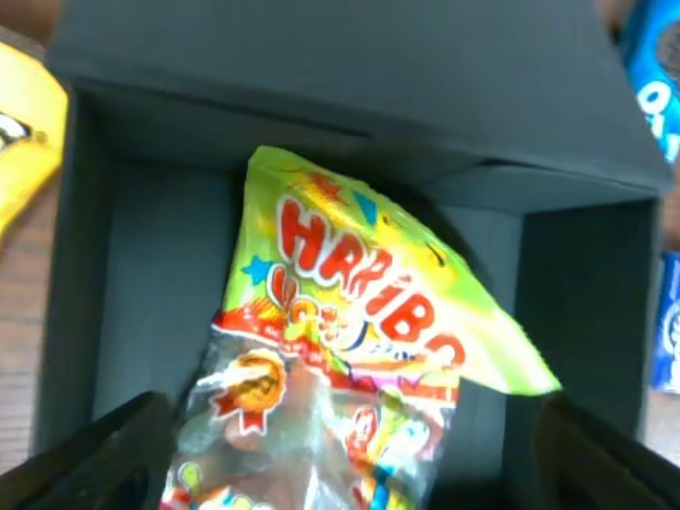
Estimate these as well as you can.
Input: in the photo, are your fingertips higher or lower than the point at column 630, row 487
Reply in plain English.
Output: In the photo, the fingertips appear higher than the point at column 630, row 487.
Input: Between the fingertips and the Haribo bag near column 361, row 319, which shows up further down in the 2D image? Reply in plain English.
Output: The fingertips are further down in the 2D image.
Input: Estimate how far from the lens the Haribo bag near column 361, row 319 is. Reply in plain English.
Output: Roughly 6.8 in from the viewpoint.
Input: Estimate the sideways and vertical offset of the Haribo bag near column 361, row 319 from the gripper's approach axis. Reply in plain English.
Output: The gripper should go 0.2 in right and 1.0 in down.
